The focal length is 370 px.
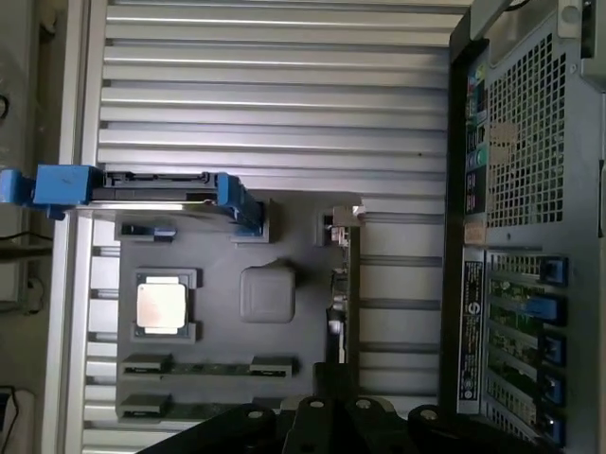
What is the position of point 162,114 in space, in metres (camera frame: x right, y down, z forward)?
(-0.132, -0.111, 0.352)

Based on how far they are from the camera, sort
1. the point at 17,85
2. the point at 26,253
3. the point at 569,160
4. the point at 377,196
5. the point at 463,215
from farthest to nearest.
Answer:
the point at 17,85
the point at 26,253
the point at 377,196
the point at 463,215
the point at 569,160

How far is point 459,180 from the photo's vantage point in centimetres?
32.3

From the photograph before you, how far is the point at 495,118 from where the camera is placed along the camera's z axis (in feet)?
0.89

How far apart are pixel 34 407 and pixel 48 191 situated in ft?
4.49

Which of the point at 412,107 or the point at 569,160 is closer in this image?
the point at 569,160

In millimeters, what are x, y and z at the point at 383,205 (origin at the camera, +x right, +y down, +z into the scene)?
(74, -24, 342)

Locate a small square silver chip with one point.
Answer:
(162, 306)

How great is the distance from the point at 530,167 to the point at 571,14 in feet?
0.27

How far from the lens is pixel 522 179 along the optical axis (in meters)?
0.24

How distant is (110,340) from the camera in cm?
34.2

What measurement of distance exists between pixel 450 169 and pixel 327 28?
0.577 ft

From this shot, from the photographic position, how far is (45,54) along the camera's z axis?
4.101ft

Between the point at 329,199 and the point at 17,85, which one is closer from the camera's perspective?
the point at 329,199

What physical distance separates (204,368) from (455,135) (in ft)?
0.97

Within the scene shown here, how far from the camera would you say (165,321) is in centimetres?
31.6

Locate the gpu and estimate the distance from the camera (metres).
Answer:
(343,285), 0.262 metres

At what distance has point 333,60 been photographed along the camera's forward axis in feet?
1.15

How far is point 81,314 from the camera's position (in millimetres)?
343
